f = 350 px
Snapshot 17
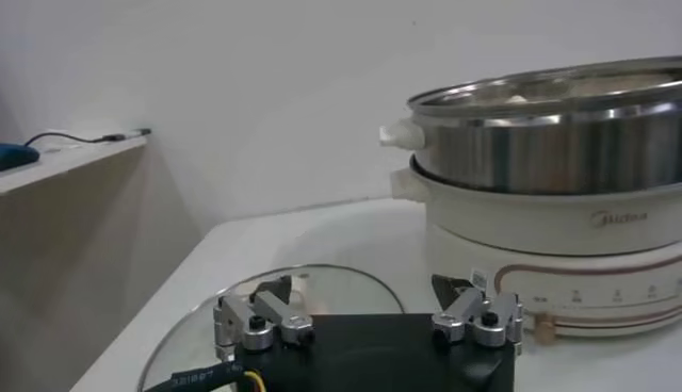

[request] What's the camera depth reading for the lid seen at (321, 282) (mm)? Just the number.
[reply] 471
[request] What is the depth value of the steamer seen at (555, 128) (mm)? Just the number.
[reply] 254
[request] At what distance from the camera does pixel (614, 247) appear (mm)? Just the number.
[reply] 277
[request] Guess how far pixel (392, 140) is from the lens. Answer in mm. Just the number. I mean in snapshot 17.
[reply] 368
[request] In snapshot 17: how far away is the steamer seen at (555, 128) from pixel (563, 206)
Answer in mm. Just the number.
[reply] 63
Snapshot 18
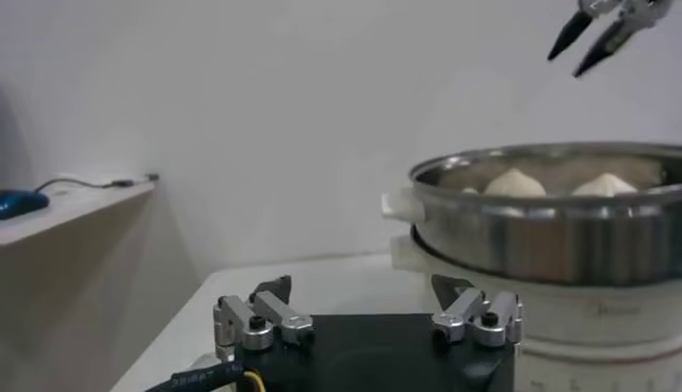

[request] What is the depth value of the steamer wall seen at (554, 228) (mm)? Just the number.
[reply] 266
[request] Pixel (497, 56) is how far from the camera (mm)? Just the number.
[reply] 639
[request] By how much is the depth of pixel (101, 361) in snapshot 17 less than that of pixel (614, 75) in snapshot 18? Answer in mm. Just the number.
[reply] 239
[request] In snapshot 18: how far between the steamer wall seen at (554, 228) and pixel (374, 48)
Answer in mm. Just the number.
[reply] 495
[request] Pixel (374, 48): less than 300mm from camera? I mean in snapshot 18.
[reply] No.
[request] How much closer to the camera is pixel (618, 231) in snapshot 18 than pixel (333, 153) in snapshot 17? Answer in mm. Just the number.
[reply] 458
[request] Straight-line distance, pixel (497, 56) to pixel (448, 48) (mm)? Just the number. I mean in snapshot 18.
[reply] 92
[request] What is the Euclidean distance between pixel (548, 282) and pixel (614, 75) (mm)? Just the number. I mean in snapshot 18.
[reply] 577
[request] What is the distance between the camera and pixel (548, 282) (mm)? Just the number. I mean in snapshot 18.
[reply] 279
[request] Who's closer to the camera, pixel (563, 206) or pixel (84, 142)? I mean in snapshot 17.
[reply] pixel (563, 206)
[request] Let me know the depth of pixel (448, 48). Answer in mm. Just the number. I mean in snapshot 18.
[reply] 639
